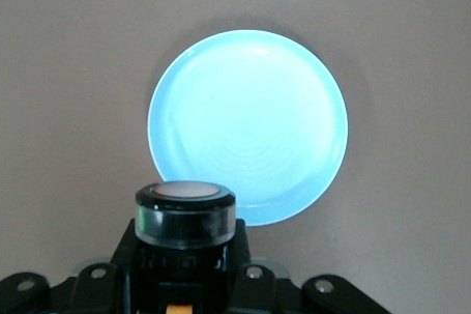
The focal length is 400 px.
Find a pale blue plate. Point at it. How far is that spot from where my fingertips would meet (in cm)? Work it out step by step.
Where the fingertips would meet: pixel (186, 255), depth ≈ 16.4 cm
Pale blue plate: pixel (247, 110), depth ≈ 38.5 cm
Forward = object depth − fingertip depth = 38.5 − 16.4 = 22.1 cm
Right of the fingertips ≈ 4.5 cm
Down from the fingertips ≈ -5.6 cm
Distance = √(forward² + right² + down²) = √(22.1² + 4.5² + (-5.6)²) = 23.2 cm
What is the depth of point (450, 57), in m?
0.367
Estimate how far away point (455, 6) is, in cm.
36.2
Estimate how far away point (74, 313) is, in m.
0.093
